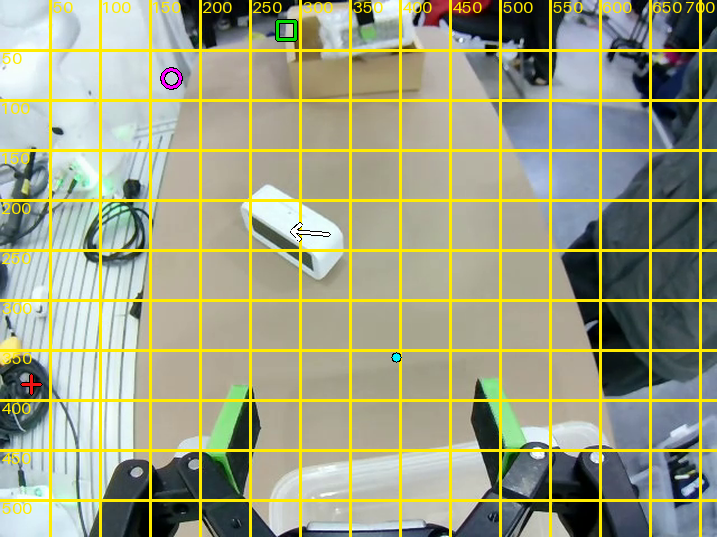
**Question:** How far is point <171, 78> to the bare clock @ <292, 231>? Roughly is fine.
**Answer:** Roughly 182cm in a straight line.

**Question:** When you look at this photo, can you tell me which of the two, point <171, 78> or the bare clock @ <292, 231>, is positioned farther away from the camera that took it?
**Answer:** Point <171, 78> is further.

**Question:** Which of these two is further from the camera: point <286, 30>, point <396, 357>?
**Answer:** Point <286, 30>, I'd say.

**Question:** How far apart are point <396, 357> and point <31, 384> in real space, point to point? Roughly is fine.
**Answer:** Close to 66cm.

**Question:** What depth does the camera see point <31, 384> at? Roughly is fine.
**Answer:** It's roughly 56cm from the lens.

